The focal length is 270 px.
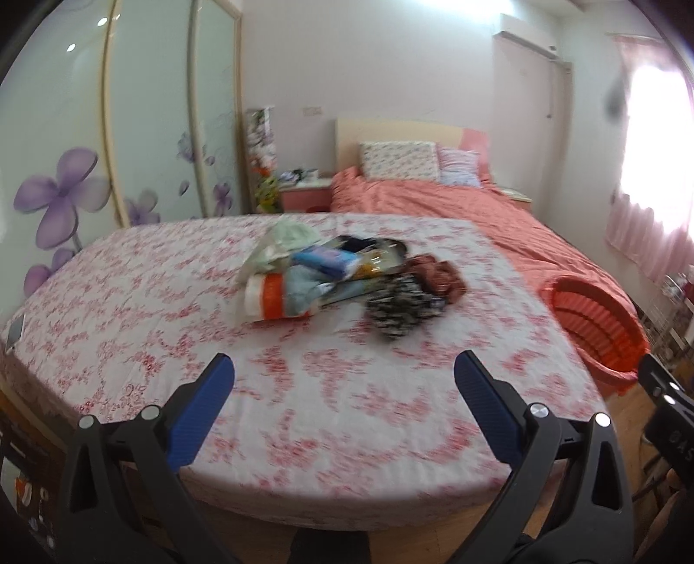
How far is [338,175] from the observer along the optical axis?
6.705 feet

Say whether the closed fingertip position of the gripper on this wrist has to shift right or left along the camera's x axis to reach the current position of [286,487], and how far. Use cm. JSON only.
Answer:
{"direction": "left", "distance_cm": 4.4}

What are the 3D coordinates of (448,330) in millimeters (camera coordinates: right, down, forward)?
(122, 56, 297)

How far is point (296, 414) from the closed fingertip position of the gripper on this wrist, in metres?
0.119

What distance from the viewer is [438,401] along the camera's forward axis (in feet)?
0.718

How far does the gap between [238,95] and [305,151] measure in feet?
2.824

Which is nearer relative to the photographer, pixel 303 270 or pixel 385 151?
pixel 303 270

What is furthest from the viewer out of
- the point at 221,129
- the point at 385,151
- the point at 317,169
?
the point at 317,169

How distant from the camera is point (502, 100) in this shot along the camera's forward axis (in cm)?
186.7

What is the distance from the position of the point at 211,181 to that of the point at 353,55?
164.1cm

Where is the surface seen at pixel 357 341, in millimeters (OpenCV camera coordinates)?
(12, 63, 286)

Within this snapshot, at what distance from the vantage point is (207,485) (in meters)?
0.144

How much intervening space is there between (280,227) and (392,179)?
73.52 inches

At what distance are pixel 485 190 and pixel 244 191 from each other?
2.176m

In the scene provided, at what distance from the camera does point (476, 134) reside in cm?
205.2

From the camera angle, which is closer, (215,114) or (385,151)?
(215,114)

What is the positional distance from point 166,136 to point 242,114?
1117mm

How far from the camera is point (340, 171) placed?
2.195 m

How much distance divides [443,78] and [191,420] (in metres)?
2.779

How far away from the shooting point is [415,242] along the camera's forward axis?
1.638 feet

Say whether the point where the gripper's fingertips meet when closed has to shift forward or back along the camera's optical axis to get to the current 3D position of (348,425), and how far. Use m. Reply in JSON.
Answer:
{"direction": "forward", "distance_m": 0.071}

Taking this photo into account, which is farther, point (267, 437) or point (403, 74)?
point (403, 74)

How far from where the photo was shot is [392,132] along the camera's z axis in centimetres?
204.1

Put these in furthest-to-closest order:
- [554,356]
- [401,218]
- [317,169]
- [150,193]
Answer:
[317,169]
[150,193]
[401,218]
[554,356]

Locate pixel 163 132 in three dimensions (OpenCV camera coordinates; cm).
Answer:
(-98.0, -80.9, 100.9)

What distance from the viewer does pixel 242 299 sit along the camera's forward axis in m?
0.347

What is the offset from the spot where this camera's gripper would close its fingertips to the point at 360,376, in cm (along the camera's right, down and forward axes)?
(1.5, 5.4, 11.6)
